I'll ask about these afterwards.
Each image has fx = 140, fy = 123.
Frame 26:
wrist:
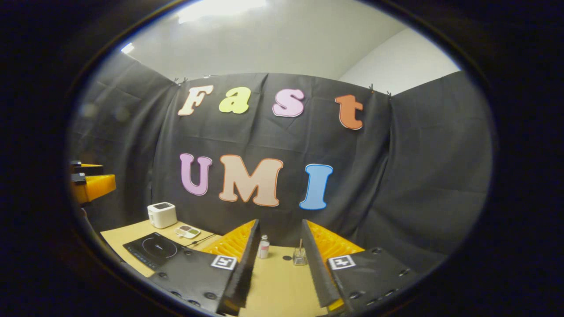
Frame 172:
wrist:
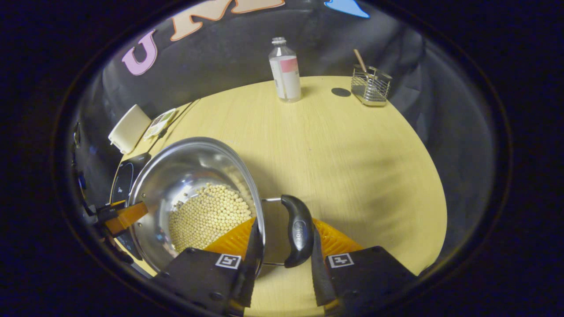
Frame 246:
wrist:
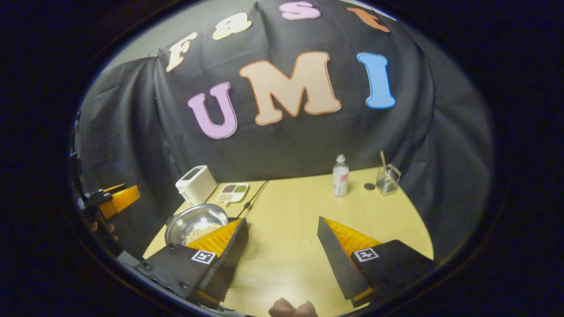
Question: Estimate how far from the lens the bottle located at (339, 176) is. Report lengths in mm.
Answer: around 497 mm

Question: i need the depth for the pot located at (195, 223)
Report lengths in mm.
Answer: around 447 mm

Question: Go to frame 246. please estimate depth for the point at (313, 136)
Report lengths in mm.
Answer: around 604 mm

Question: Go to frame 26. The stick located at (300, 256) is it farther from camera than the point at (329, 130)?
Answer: no

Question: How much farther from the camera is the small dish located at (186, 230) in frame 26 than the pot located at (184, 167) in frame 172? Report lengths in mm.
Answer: 474 mm

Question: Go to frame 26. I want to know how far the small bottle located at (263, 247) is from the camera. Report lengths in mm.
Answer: around 615 mm

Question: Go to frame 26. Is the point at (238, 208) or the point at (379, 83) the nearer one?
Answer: the point at (238, 208)

